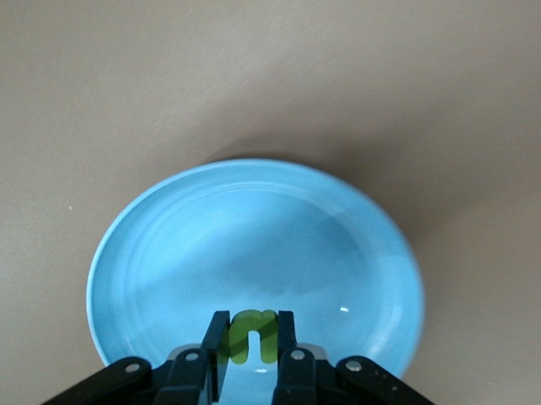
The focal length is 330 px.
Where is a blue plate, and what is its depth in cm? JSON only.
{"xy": [235, 236], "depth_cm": 19.6}
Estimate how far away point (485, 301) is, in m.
0.215
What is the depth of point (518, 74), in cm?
17.5
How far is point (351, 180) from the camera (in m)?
0.191
